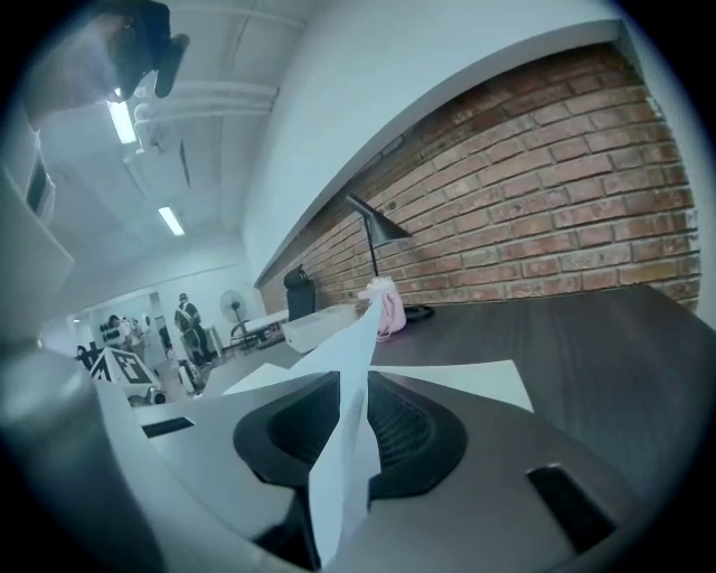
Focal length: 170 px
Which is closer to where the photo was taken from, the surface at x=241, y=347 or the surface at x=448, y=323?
the surface at x=448, y=323
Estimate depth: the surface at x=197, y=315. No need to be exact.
about 10 ft
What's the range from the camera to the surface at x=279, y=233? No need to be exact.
about 5 ft
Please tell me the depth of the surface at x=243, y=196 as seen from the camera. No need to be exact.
about 9 ft
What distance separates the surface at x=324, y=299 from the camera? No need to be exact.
about 4 ft
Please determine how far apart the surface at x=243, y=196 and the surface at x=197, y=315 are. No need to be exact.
about 9 ft
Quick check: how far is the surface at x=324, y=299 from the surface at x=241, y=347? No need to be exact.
about 11 ft
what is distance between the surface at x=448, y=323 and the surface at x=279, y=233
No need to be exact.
about 5 ft
